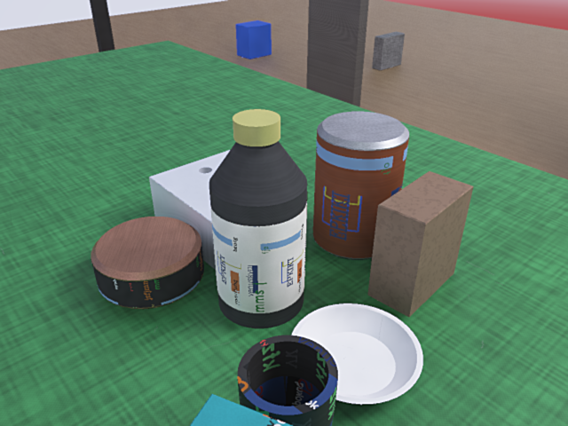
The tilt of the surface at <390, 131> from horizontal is 0°.
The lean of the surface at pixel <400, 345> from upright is 46°.
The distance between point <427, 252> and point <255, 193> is 13.2 cm.
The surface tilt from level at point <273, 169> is 56°.
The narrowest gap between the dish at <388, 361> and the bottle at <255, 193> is 1.6 cm.
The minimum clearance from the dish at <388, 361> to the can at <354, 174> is 7.1 cm.
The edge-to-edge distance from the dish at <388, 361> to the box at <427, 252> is 2.2 cm.
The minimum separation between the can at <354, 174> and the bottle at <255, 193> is 4.6 cm.
